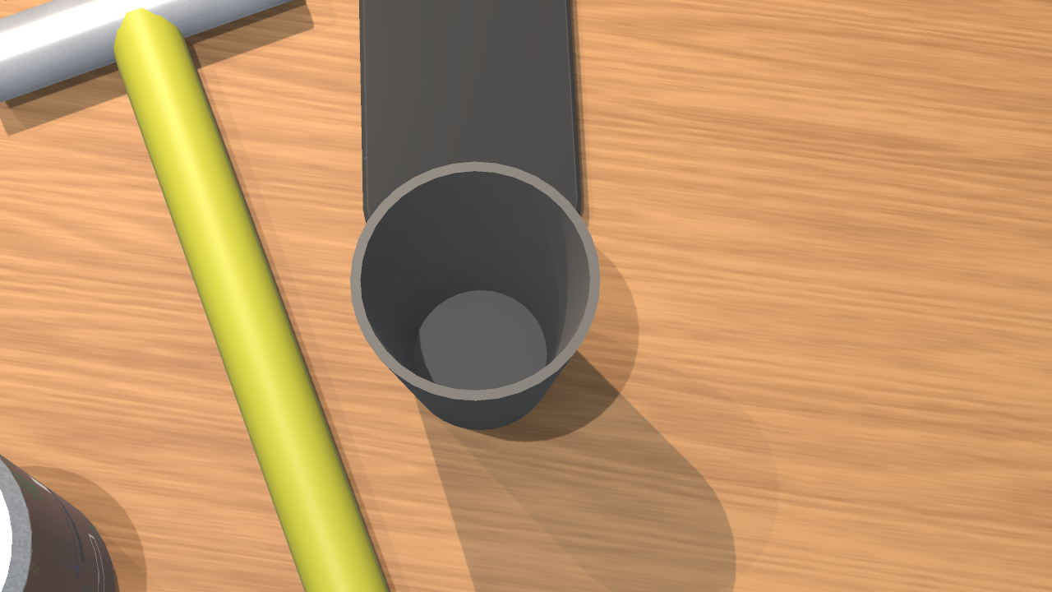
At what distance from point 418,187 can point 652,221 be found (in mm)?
118

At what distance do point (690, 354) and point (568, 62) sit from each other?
0.369ft

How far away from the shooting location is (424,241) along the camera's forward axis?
0.539 m

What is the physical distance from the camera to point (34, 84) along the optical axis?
59.6 cm

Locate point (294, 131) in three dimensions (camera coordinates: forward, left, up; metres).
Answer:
(0.607, 0.082, 0.058)

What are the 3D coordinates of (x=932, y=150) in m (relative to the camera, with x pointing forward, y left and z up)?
(0.607, -0.143, 0.051)

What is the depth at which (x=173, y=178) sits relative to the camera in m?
0.577

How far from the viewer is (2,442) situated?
0.574 meters

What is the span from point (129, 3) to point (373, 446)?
6.86 inches

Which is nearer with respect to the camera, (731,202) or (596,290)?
(596,290)

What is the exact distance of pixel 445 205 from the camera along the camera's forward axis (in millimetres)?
525

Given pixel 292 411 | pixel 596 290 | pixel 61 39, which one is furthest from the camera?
pixel 61 39

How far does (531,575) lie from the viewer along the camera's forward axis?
1.846ft

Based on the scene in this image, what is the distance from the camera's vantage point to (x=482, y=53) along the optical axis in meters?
0.607

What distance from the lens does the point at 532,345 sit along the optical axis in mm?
581

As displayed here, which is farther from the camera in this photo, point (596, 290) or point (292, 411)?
point (292, 411)

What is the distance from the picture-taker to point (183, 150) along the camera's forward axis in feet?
1.895

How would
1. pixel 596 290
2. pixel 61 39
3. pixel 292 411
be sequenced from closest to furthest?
pixel 596 290 → pixel 292 411 → pixel 61 39

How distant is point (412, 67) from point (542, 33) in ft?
0.157

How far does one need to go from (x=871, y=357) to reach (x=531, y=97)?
148 mm

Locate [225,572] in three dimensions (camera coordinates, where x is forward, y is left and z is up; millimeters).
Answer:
(562, 98, -90)

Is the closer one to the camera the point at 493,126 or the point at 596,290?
the point at 596,290

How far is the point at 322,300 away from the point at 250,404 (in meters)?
0.051
